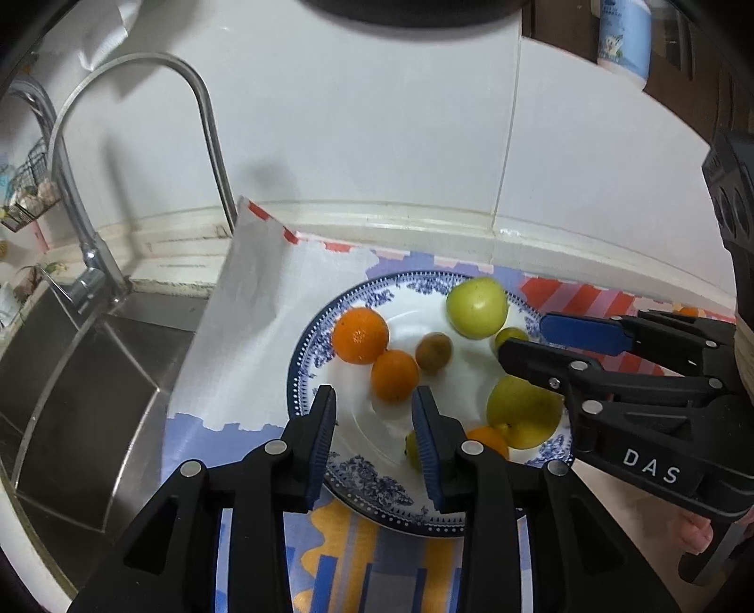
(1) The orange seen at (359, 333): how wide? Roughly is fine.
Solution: About 4 centimeters
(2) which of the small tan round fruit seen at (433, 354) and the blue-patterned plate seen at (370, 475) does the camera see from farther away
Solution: The small tan round fruit
